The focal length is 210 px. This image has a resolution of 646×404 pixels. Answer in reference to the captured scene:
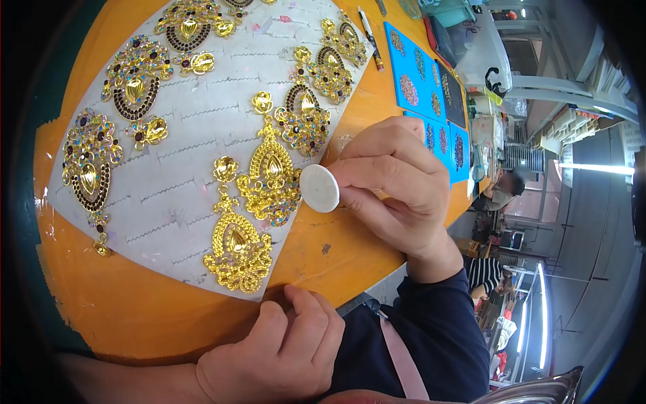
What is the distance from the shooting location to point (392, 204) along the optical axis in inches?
5.93

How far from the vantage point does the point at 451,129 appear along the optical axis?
38.5 cm

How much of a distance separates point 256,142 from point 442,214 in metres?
0.129

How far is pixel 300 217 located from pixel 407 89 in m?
0.227

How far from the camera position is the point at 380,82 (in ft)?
0.699

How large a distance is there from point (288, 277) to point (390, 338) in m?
0.151

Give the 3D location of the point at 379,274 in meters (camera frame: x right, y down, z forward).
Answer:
(0.060, 0.096, 0.247)

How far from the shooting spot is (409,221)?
0.140 metres

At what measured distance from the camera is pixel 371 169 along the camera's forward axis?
112mm

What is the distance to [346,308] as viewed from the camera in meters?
0.216

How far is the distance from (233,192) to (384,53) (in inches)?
9.75

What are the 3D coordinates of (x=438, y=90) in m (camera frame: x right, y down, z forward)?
(0.212, -0.217, 0.333)

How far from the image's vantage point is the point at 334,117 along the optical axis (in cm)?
15.8

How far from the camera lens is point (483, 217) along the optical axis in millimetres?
5743

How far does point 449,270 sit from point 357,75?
28.5cm

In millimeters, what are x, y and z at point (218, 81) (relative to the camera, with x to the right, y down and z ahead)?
(-68, -69, 94)

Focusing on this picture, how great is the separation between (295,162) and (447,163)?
0.346m

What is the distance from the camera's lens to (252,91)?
111 mm
